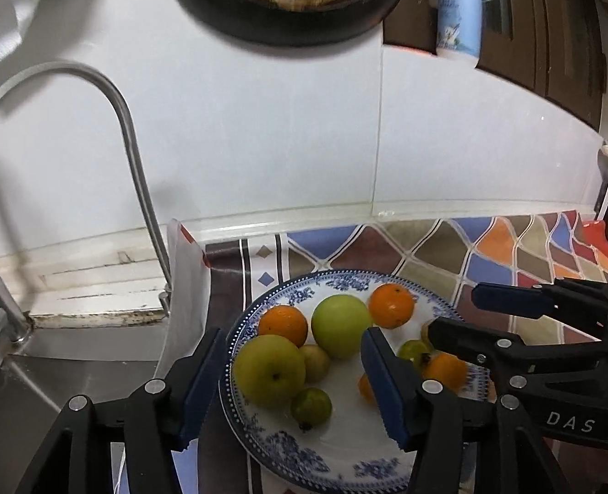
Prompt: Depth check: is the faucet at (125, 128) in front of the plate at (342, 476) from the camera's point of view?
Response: no

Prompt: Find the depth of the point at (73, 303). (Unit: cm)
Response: ~26.6 cm

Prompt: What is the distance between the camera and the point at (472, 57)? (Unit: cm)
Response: ~25.0 cm

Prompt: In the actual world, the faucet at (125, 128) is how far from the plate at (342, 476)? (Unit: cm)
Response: ~26.3 cm

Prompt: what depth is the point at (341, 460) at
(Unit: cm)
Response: ~14.0 cm

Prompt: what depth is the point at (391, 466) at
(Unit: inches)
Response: ~5.2 in

